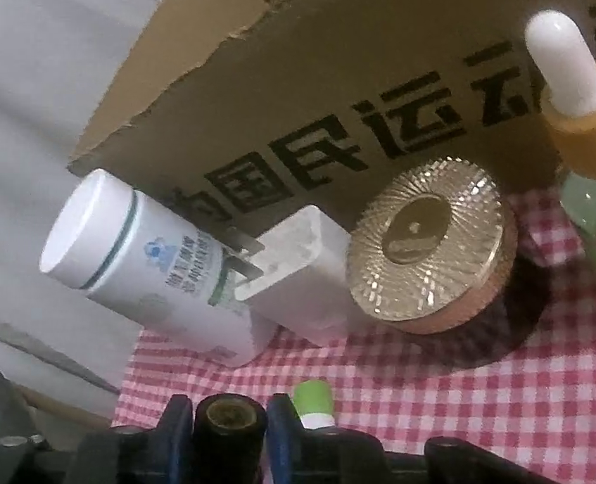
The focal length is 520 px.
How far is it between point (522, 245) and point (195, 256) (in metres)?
0.134

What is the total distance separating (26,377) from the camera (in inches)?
36.84

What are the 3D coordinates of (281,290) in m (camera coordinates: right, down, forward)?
(-0.006, 0.018, 0.192)

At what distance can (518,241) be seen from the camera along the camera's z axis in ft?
0.467

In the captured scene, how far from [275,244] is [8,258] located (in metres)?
0.965

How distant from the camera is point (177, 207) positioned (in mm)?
243

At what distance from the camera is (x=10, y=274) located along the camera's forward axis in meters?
0.962

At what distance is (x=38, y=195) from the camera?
3.369 ft

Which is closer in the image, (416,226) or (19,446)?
(19,446)

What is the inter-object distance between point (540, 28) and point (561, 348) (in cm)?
9.9

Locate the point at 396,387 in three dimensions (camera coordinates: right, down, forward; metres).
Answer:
(0.036, 0.051, 0.180)

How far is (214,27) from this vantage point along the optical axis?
12.58 inches

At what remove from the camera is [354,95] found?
0.156 meters

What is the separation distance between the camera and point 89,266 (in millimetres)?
198

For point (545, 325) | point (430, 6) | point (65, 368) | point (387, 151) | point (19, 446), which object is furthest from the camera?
point (65, 368)

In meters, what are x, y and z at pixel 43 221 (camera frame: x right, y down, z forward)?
(-0.537, -0.050, 1.028)

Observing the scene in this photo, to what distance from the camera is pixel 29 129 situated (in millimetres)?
1025

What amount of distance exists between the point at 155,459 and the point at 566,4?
0.133 meters

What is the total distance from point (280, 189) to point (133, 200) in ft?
0.198

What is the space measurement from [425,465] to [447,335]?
68 mm

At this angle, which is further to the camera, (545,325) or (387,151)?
(387,151)

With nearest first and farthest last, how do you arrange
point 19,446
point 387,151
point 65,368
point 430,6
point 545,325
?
point 19,446 < point 430,6 < point 545,325 < point 387,151 < point 65,368

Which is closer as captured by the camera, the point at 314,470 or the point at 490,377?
the point at 314,470
